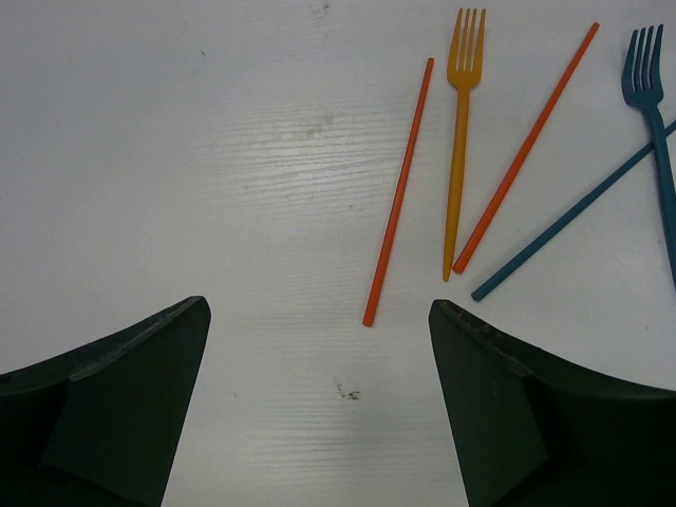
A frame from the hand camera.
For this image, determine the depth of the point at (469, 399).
About 4.3 in.
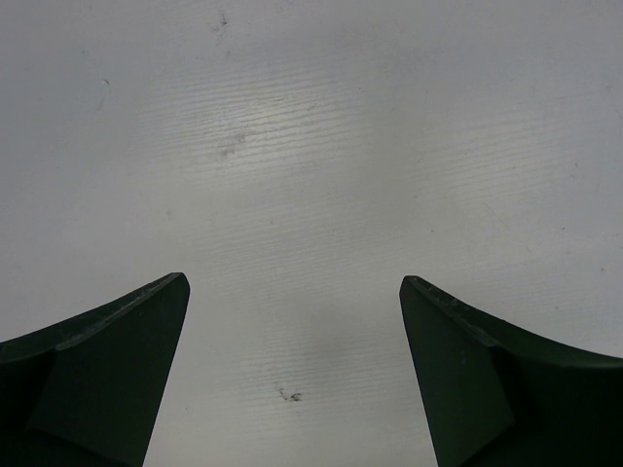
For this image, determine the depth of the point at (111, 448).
About 3.7 in.
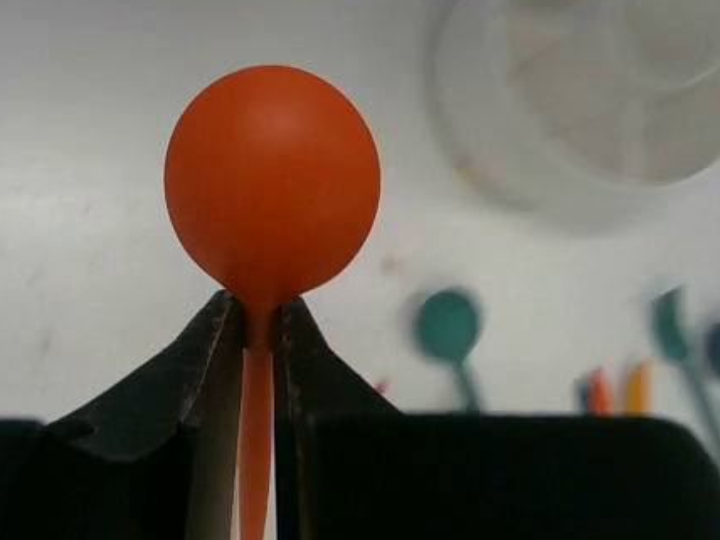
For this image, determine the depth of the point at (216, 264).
About 4.9 in.
